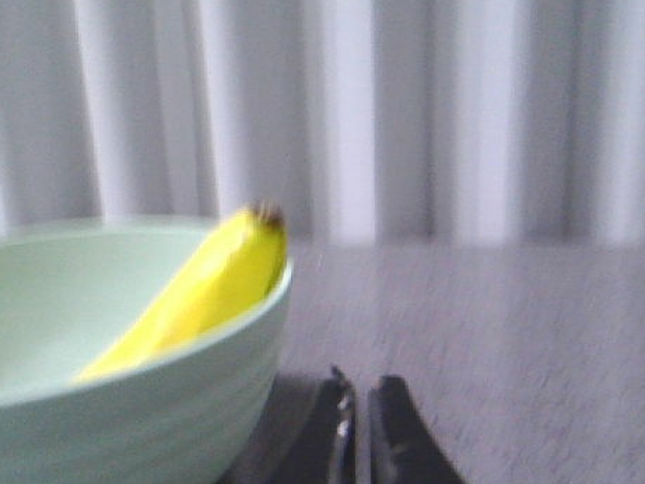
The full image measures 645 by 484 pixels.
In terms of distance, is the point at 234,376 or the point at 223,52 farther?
the point at 223,52

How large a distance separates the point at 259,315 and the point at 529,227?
470mm

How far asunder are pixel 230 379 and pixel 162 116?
539mm

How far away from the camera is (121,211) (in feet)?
2.457

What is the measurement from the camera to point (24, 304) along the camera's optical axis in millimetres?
367

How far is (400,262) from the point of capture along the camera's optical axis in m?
0.630

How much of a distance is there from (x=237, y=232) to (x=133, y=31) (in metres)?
0.483

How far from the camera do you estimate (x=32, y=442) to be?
0.203 m

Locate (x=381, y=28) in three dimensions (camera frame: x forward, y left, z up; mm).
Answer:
(624, -54, 195)

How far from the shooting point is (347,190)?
0.684 metres

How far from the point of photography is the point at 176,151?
2.404ft

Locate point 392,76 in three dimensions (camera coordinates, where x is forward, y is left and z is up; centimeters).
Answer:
(64.0, -6.6, 15.6)

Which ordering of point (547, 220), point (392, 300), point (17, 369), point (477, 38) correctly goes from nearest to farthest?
point (17, 369) → point (392, 300) → point (477, 38) → point (547, 220)

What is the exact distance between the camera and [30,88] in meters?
0.747

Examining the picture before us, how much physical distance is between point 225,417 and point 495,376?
204mm

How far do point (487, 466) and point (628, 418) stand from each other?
0.283 feet

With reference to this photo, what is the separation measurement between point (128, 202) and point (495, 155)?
0.387 metres

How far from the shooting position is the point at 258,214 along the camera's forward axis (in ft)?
0.950

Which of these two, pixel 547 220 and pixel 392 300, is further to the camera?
pixel 547 220

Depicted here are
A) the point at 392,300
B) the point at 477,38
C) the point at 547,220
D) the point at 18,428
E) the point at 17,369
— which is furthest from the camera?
the point at 547,220

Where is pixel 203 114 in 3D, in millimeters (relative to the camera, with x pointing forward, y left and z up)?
(706, 121, 131)

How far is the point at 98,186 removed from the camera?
2.495 ft

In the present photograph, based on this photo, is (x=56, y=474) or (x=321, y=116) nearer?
(x=56, y=474)
